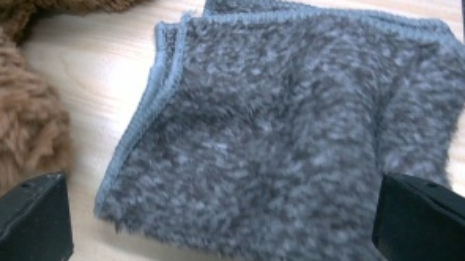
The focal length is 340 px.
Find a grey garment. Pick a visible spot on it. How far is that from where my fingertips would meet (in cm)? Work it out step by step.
Where the fingertips would meet: pixel (218, 181), depth: about 11.2 cm
Grey garment: pixel (305, 98), depth: about 14.5 cm
Forward = object depth - fingertip depth = 14.5 - 11.2 = 3.3 cm
Right of the fingertips: about 3.9 cm
Down from the fingertips: about -3.3 cm
Straight-line distance = sqrt(forward^2 + right^2 + down^2) = sqrt(3.3^2 + 3.9^2 + (-3.3)^2) = 6.1 cm
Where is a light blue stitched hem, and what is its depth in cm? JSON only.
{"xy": [163, 85], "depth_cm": 15.8}
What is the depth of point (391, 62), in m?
0.159
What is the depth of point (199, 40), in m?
0.175
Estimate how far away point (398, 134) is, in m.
0.145
